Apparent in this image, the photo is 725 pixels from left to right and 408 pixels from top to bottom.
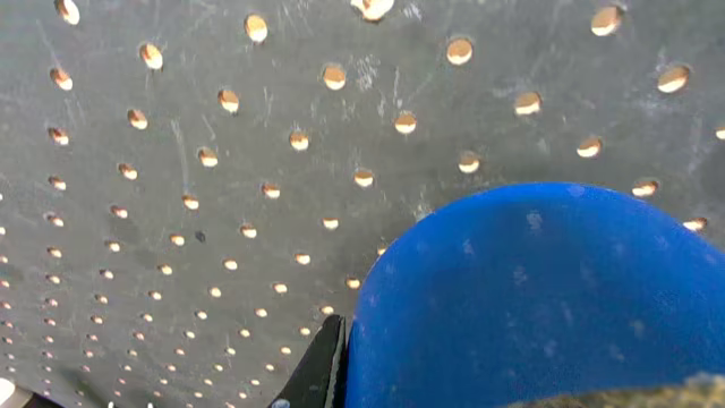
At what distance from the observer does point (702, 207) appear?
8.6cm

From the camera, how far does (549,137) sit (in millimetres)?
83

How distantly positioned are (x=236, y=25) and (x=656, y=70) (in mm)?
85

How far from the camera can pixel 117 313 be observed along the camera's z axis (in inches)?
6.21

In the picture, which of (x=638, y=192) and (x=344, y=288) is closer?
(x=638, y=192)

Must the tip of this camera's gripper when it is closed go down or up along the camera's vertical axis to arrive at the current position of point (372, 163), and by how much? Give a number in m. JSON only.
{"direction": "up", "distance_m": 0.042}

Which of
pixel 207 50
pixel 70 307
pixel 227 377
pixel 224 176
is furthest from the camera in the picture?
pixel 227 377

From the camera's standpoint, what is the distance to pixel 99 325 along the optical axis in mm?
167

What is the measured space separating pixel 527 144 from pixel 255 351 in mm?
137

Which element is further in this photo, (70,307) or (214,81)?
(70,307)

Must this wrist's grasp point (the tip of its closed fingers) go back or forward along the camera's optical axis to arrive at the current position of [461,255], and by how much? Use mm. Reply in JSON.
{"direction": "back", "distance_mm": 35}

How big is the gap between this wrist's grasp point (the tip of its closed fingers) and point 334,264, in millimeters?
25

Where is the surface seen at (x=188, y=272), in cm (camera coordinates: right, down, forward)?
(-6.2, 2.3, 13.3)

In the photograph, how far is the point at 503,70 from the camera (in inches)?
2.99

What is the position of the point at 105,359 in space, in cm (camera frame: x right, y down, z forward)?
(-12.9, 7.7, 18.7)

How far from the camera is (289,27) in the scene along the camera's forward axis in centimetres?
7.7

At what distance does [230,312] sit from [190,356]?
0.164 feet

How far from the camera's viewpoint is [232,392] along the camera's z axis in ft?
0.63

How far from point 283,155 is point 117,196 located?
5.9 centimetres

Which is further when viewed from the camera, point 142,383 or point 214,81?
point 142,383

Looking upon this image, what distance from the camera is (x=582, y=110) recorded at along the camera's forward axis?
0.08 m

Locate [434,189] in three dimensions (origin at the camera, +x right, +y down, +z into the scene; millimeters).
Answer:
(19, -5, 96)

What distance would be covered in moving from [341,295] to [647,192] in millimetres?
91

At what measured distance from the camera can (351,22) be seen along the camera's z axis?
2.93 inches

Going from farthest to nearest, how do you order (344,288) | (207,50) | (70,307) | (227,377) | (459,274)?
(227,377)
(70,307)
(344,288)
(207,50)
(459,274)

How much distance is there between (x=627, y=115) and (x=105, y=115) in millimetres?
124

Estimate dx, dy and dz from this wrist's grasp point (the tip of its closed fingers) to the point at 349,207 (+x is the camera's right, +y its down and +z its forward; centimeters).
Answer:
(-0.3, -3.0, 0.5)
